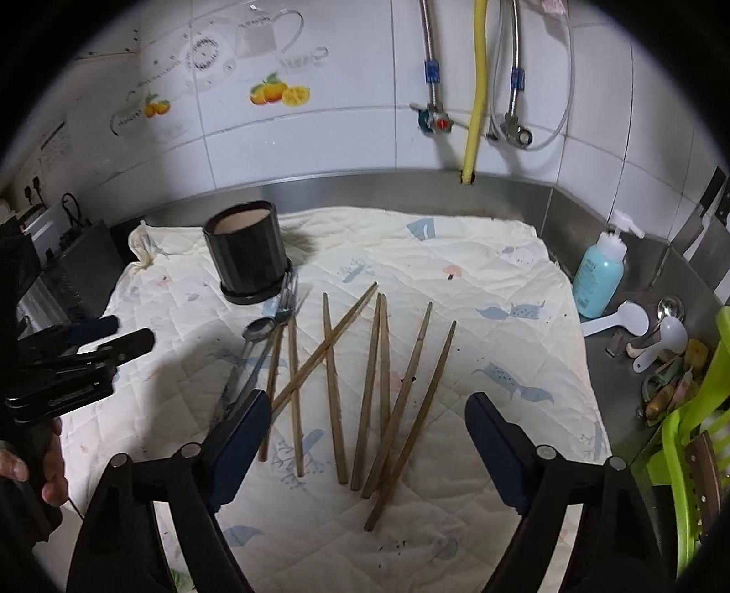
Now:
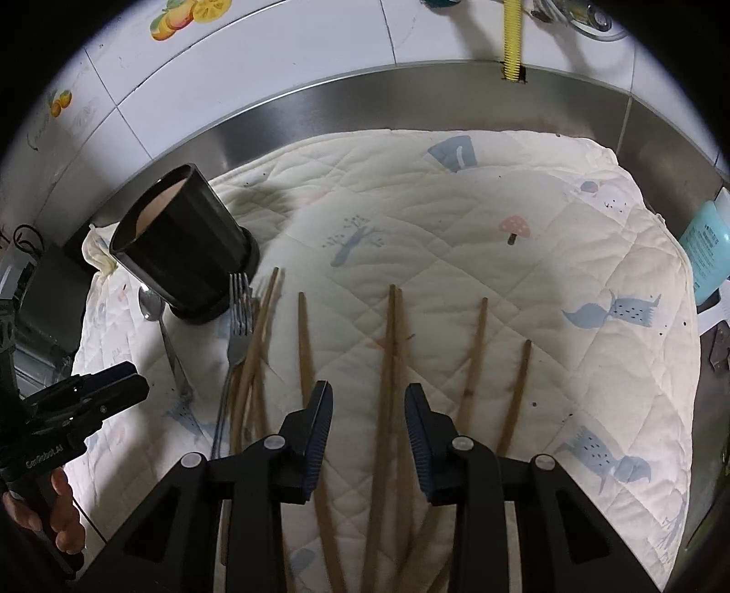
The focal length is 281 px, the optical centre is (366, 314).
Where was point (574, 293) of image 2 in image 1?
[485, 302]
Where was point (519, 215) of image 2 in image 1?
[457, 264]
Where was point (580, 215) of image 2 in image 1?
[497, 266]
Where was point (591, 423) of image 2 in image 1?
[497, 363]
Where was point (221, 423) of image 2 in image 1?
[263, 358]
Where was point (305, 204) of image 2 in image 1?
[325, 248]
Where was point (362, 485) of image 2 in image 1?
[358, 386]
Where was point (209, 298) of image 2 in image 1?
[260, 287]
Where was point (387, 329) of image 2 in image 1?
[375, 312]
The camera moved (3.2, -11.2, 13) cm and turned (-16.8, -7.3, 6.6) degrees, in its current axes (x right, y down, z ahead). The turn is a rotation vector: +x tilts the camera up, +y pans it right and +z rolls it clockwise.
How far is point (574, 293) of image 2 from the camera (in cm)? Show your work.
Same point in image 1: (485, 302)
Lens distortion: too large to triangulate
Depth by eye ≈ 16.5 cm
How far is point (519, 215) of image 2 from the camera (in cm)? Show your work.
Same point in image 1: (457, 264)
Lens distortion: too large to triangulate
Depth by eye ≈ 20.6 cm
